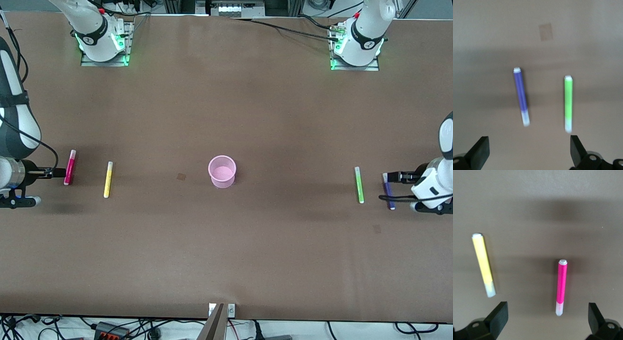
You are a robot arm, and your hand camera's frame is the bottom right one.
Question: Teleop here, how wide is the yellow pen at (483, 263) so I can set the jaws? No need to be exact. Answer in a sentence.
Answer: The span of the yellow pen at (483, 263) from edge to edge is 18 millimetres.

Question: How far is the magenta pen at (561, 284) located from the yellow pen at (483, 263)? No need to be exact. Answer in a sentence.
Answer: In the real scene, the magenta pen at (561, 284) and the yellow pen at (483, 263) are separated by 152 millimetres, point to point.

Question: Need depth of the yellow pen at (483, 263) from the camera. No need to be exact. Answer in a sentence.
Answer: The yellow pen at (483, 263) has a depth from the camera of 256 millimetres.

